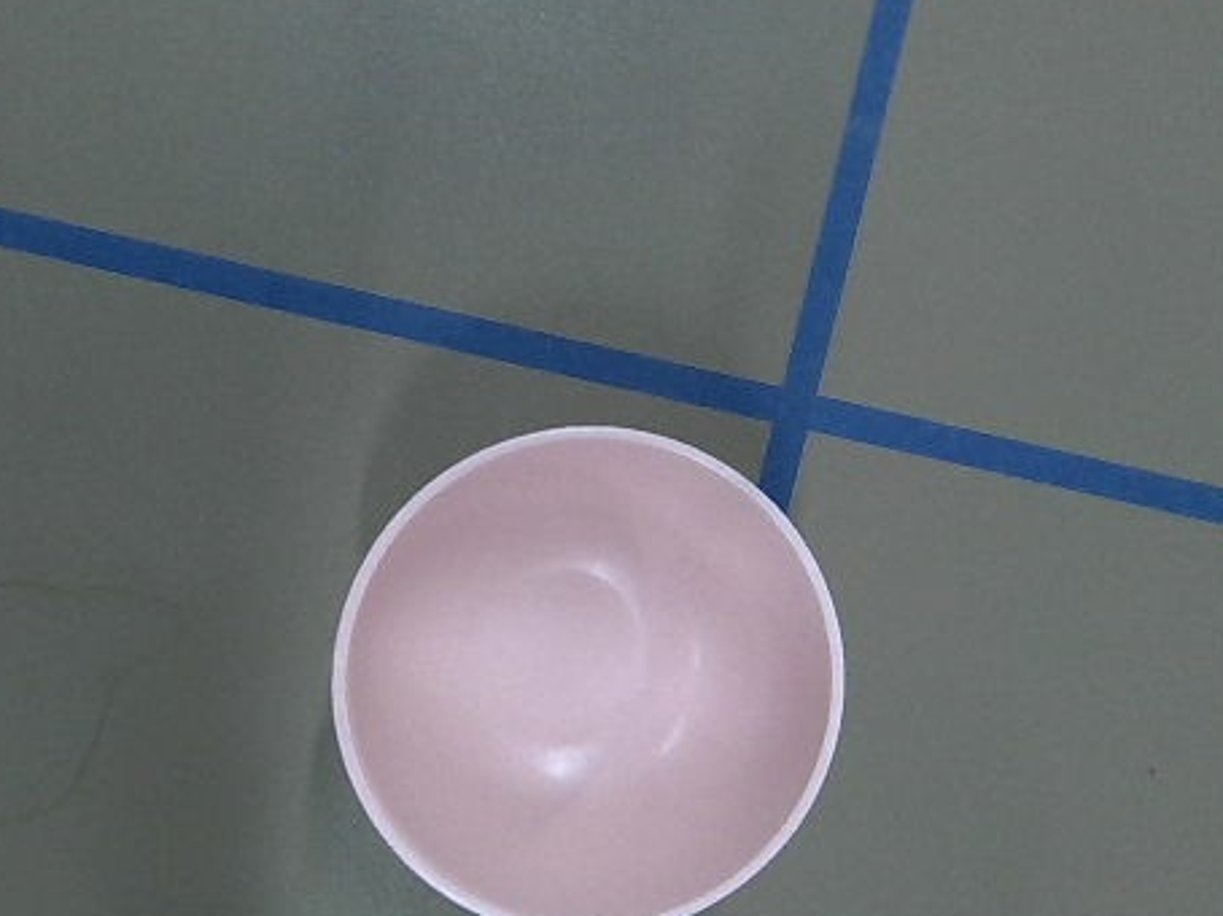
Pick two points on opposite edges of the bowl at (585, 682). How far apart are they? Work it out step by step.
Actual size ≈ 12.5 cm
Edges: (332, 682), (844, 682)
Size in pixels = 844 − 332 = 512 px
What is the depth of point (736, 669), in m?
0.333
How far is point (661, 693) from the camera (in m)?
0.347
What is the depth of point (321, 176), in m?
0.344
